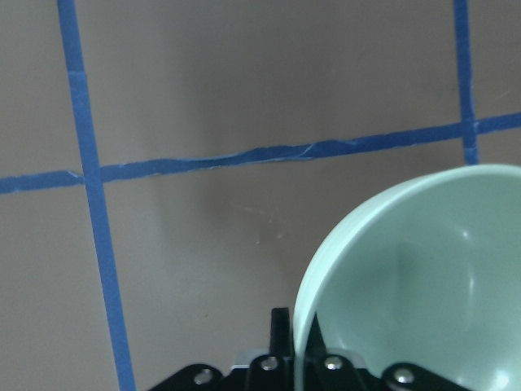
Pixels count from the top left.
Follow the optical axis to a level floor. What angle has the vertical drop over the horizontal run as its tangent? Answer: 83 deg.
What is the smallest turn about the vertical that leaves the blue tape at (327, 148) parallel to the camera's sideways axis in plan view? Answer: 7 deg.
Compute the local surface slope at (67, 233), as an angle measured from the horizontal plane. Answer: 0 deg.
